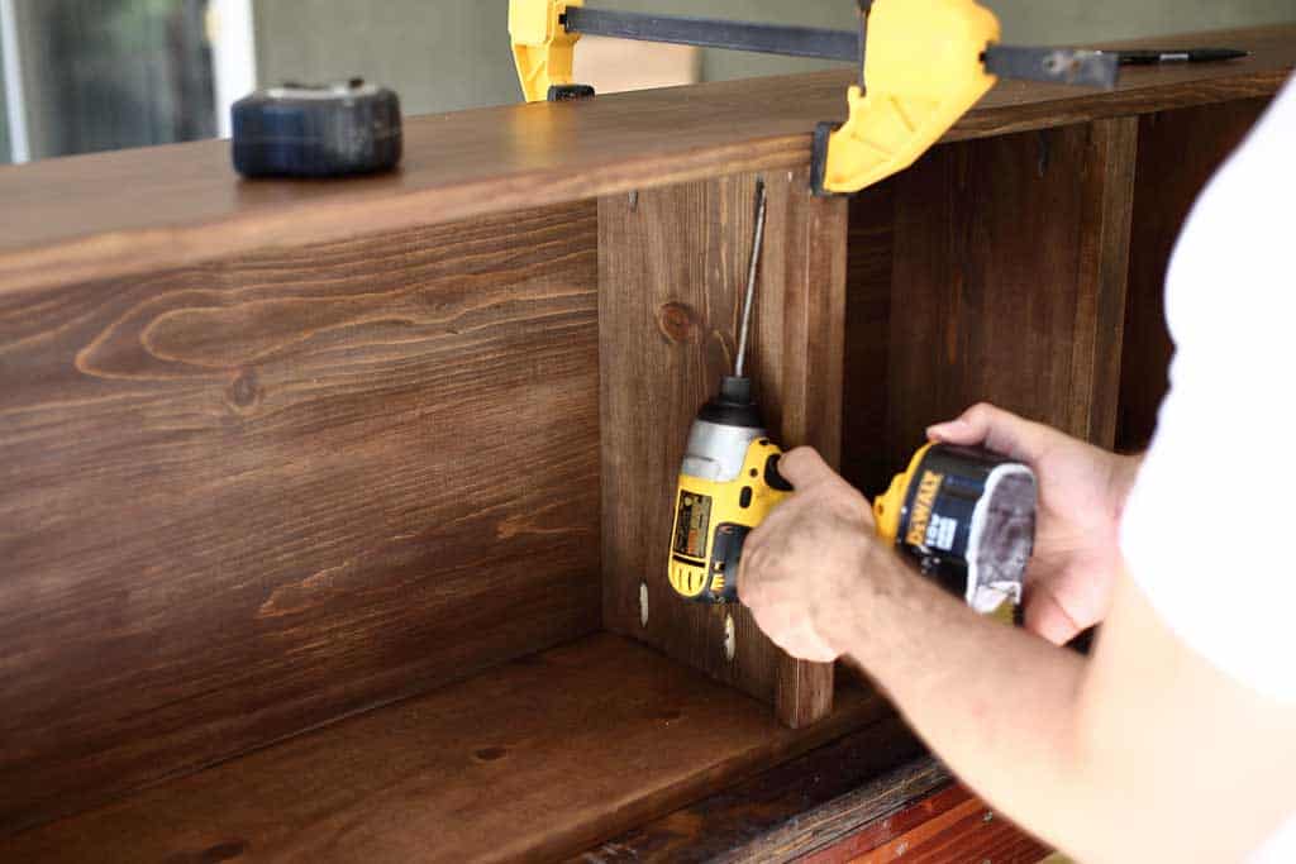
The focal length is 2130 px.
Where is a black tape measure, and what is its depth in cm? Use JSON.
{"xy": [317, 130], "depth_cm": 104.6}
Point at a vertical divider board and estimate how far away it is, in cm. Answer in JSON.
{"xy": [685, 368], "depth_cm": 133.0}
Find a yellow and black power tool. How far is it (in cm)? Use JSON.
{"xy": [913, 511], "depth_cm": 116.2}
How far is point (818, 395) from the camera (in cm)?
125.1
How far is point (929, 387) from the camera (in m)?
1.566
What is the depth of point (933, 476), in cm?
116.2
